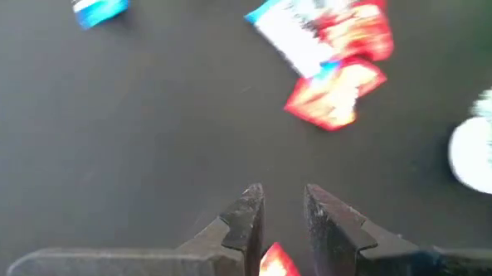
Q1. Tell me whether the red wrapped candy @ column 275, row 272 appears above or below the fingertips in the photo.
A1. below

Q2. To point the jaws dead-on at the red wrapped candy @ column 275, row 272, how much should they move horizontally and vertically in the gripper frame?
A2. right 0.3 centimetres and down 14.8 centimetres

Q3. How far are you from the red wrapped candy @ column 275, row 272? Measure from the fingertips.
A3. ~18.5 centimetres

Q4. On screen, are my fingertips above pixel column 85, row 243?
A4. yes

